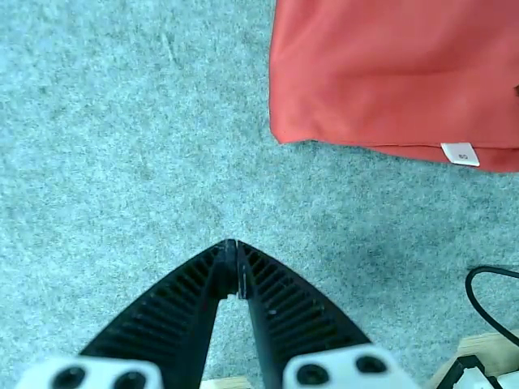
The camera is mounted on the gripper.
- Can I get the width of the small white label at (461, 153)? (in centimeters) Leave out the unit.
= 1.8
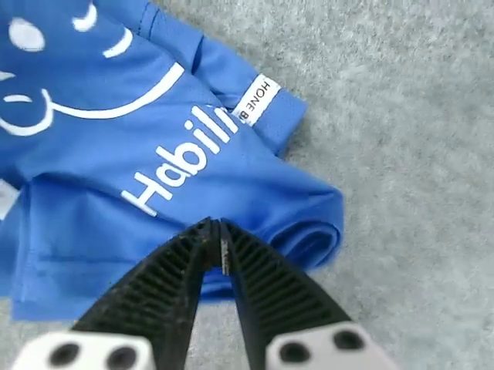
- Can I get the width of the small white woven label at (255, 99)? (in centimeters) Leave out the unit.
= 1.1
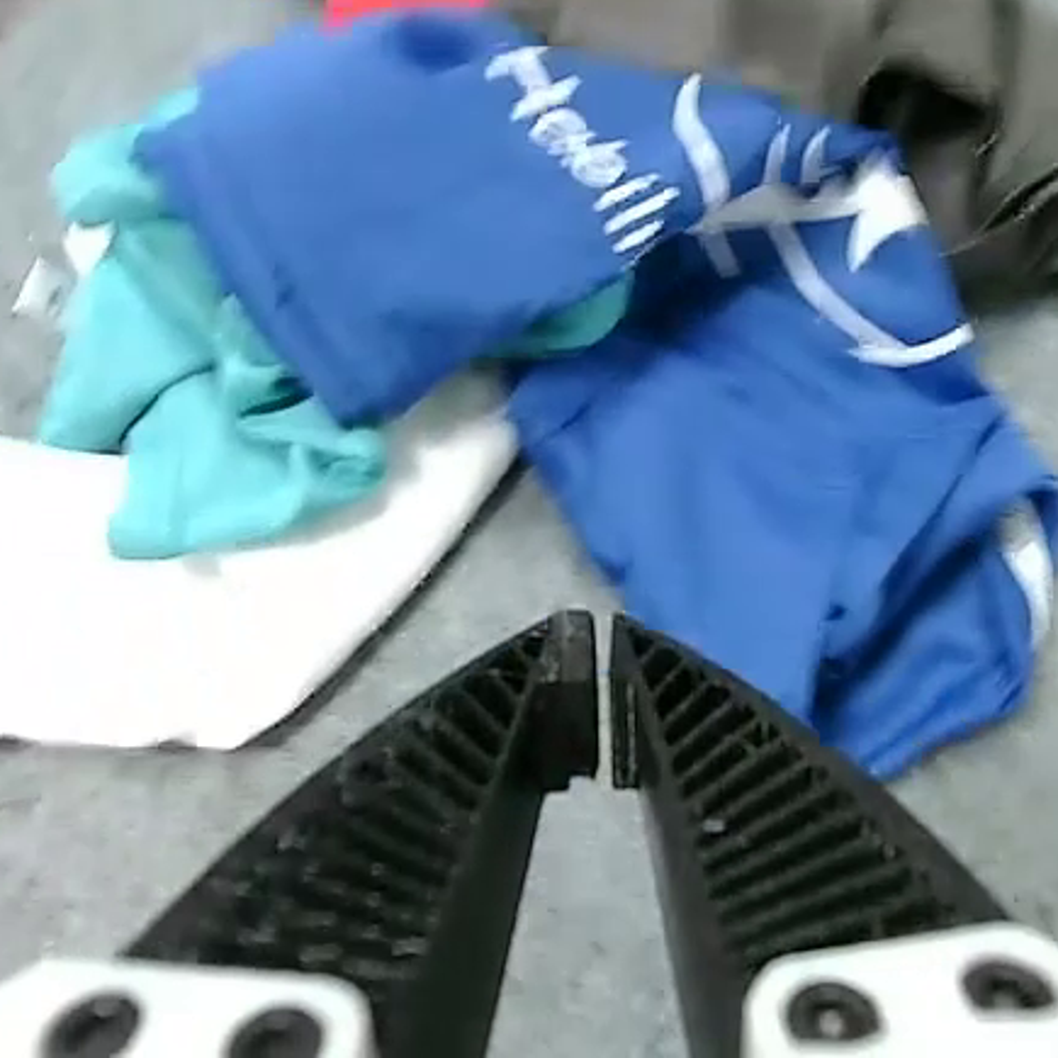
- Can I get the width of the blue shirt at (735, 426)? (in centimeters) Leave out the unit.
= 12.3
